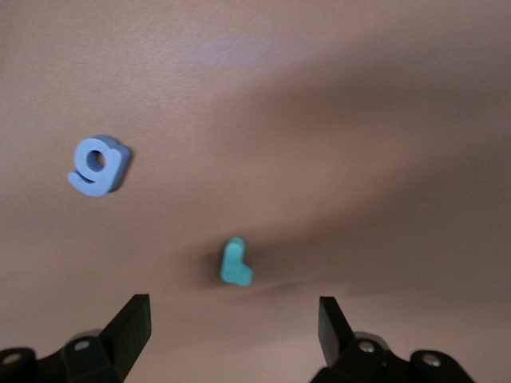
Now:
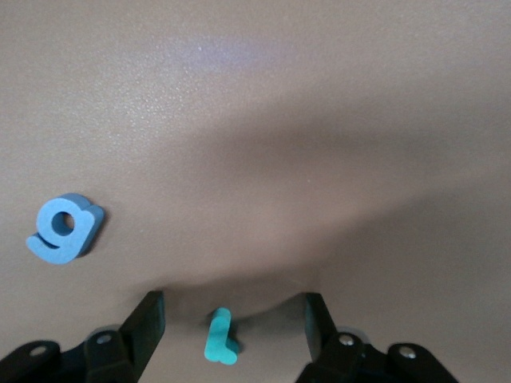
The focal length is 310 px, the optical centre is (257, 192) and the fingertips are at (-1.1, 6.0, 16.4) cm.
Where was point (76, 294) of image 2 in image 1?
[111, 224]
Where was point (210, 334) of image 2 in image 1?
[225, 258]
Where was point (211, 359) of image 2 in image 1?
[227, 280]
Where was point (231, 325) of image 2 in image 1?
[245, 254]
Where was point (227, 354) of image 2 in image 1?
[241, 278]
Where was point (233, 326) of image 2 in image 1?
[247, 256]
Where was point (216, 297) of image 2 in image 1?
[231, 230]
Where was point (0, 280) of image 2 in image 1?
[51, 211]
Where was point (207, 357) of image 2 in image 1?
[223, 278]
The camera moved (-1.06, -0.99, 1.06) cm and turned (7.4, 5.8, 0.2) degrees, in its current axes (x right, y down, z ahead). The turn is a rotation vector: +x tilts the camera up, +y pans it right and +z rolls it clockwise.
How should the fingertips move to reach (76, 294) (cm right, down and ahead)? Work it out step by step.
In image 1: (111, 224)
Lens distortion: small
Without the rotation = (111, 224) rotated by (-7.4, -5.8, -0.2) degrees = (67, 269)
Disparity in y = 269 - 294 = -25 px
Pixels from centre = 269 - 192 = 77 px
Depth = (focal length · move down - pixels from centre · move ahead) / disparity = (310 · (-0.99) - 77 · 1.06) / (-25) = (-306.9 - 81.62) / (-25) = -388.52 / (-25) = 15.5 cm
Right of the camera = (x - centre x) · depth / focal length = (76 - 257) · 15.5 / 310 = -9.1 cm
Down from the camera = (y - centre y) · depth / focal length = (294 - 192) · 15.5 / 310 = 5.1 cm
Offset = (right, down, depth) - fingertips = (-9.1, 5.1, 15.5) - (-1.1, 6.0, 16.4) = (-8.0, -0.9, -0.9) cm
Between the fingers? no
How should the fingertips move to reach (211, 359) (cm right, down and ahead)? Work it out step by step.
In image 1: (227, 280)
Lens distortion: small
Without the rotation = (227, 280) rotated by (-7.4, -5.8, -0.2) degrees = (193, 327)
Disparity in y = 327 - 359 = -32 px
Pixels from centre = 327 - 192 = 135 px
Depth = (focal length · move down - pixels from centre · move ahead) / disparity = (310 · (-0.99) - 135 · 1.06) / (-32) = (-306.9 - 143.1) / (-32) = -450 / (-32) = 14.1 cm
Right of the camera = (x - centre x) · depth / focal length = (211 - 257) · 14.1 / 310 = -2.1 cm
Down from the camera = (y - centre y) · depth / focal length = (359 - 192) · 14.1 / 310 = 7.6 cm
Offset = (right, down, depth) - fingertips = (-2.1, 7.6, 14.1) - (-1.1, 6.0, 16.4) = (-1.0, 1.6, -2.3) cm
Between the fingers? maybe
